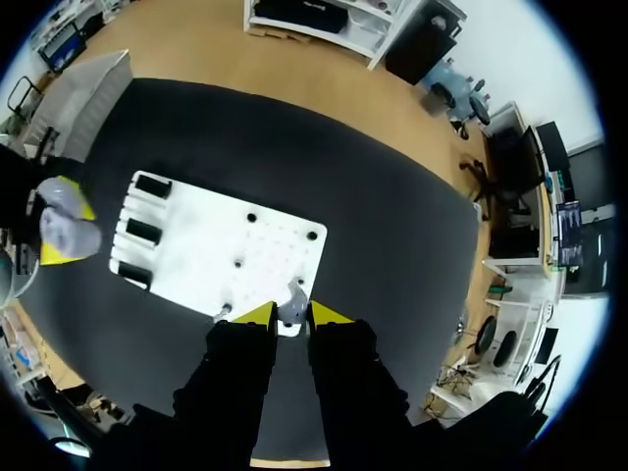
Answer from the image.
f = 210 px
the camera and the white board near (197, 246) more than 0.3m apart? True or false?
False
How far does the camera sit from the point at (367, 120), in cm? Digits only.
122.0
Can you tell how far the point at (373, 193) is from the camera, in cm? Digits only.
31.1
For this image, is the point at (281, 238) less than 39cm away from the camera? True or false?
True
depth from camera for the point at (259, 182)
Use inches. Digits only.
10.9
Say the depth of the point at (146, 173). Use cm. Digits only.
23.9
